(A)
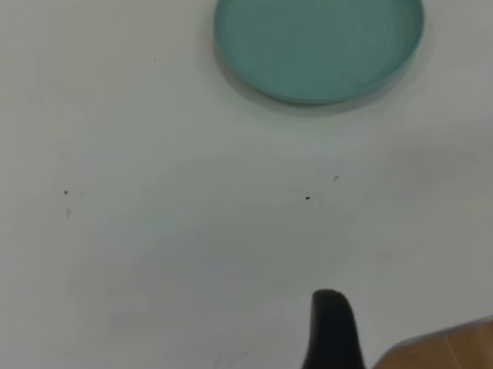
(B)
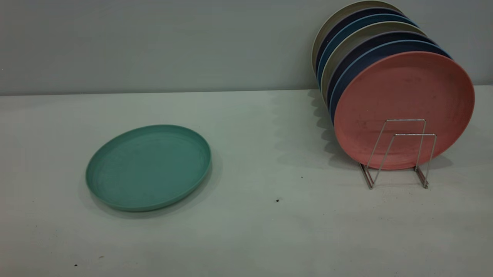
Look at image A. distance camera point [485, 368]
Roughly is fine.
125 cm

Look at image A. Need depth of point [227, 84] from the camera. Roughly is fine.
53 cm

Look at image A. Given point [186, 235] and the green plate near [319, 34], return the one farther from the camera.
the green plate near [319, 34]

